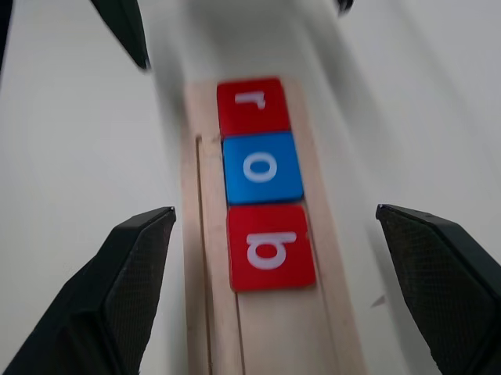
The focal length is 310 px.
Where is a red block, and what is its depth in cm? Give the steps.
Pixel: (270, 249)
Edges: (268, 205), (273, 288)
Span in the image = √((273 − 268)² + (288 − 205)²) = 83 px
True span ≈ 2.8 cm
Distance = focal length × true span / span in the image = 310 × 2.8 / 83 = 10.5 cm
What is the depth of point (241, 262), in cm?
10.3
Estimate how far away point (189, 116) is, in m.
0.13
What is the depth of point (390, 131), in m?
0.14
